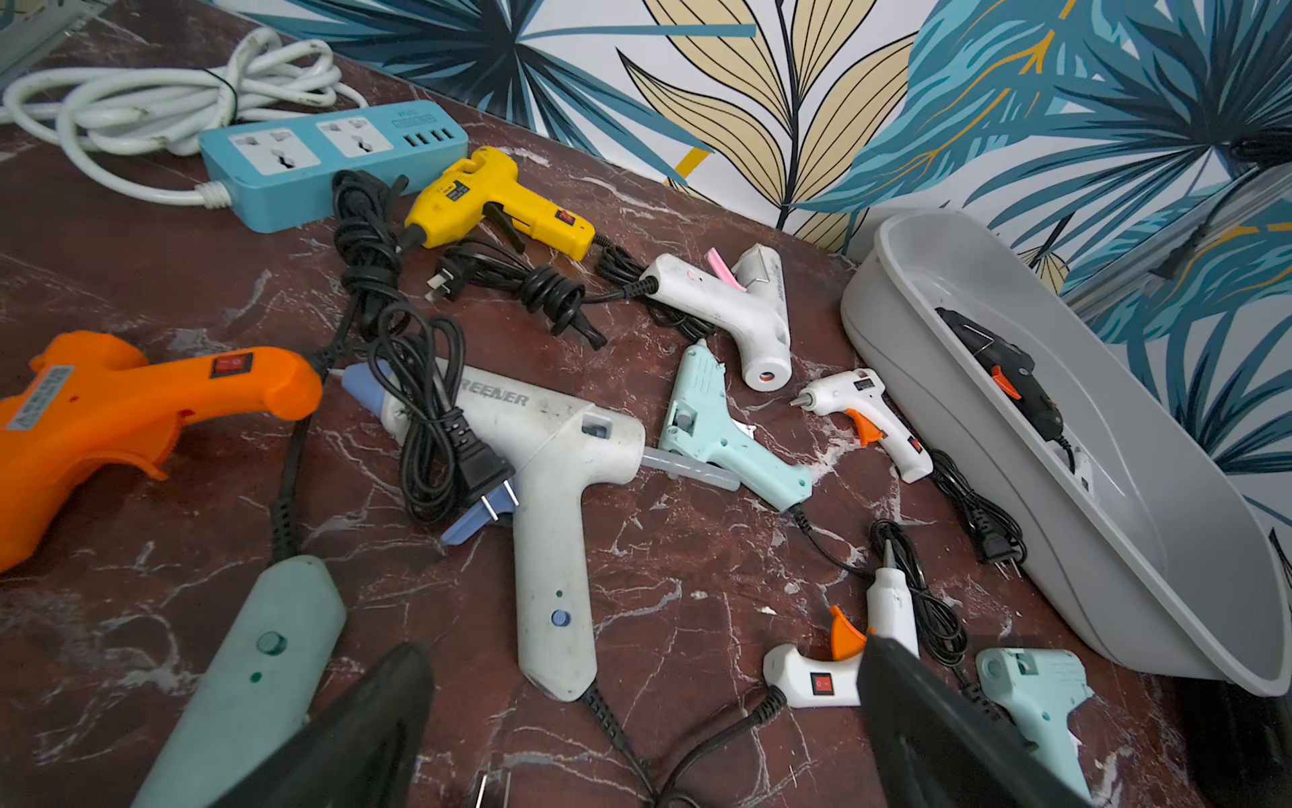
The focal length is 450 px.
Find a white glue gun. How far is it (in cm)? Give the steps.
Position in the image: (850, 391)
Edges: (820, 379), (927, 452)
Size in pixels = √((927 − 820)² + (452 − 379)²) = 130 px
Actual size ≈ 12.0 cm
Depth = focal length × actual size ÷ size in pixels = 450 × 12.0 ÷ 130 = 41.5 cm
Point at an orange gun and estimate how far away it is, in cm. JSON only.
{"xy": [136, 411], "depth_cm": 18.2}
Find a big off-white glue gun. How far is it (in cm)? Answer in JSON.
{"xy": [572, 444], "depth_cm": 25.0}
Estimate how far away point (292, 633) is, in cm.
17.4
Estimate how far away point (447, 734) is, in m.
0.20
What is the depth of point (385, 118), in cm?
32.5
